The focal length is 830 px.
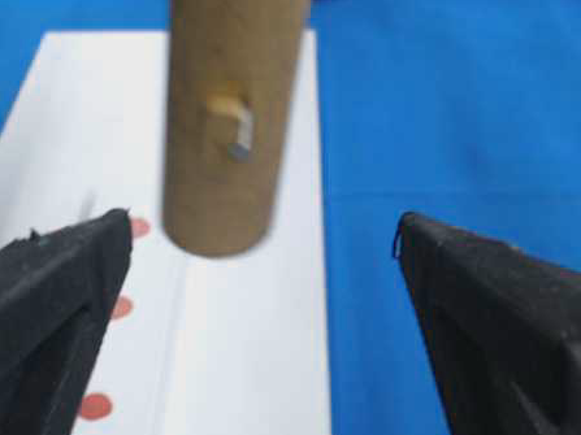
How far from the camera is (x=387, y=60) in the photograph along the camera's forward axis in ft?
2.150

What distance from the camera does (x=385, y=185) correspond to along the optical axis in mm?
547

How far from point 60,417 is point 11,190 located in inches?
17.13

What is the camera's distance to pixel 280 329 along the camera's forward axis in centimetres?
45.5

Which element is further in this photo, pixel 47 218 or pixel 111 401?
pixel 47 218

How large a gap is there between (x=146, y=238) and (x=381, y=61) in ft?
0.876

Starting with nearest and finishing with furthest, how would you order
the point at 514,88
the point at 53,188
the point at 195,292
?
the point at 195,292 → the point at 53,188 → the point at 514,88

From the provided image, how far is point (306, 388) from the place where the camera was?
427 millimetres

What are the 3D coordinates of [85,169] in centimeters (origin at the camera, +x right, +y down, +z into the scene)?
(-13.9, -3.3, 55.5)

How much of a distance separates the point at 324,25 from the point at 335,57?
0.165 ft

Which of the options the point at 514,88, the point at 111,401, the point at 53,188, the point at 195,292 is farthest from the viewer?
the point at 514,88

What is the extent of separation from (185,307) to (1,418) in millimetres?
339

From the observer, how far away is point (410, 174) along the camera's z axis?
55.4 centimetres

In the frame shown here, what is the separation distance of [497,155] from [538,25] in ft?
0.603

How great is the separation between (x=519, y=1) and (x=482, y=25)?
5.4 cm

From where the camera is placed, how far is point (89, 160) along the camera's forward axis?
0.562 m

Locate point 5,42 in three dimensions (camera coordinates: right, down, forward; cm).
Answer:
(-23.6, -14.5, 67.4)

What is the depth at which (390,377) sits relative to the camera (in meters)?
0.435

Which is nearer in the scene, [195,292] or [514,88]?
[195,292]

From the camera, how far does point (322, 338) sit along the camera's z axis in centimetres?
45.1

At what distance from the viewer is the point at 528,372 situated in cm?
10.2

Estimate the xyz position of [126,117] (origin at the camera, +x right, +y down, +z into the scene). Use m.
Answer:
(-0.119, -0.073, 0.597)
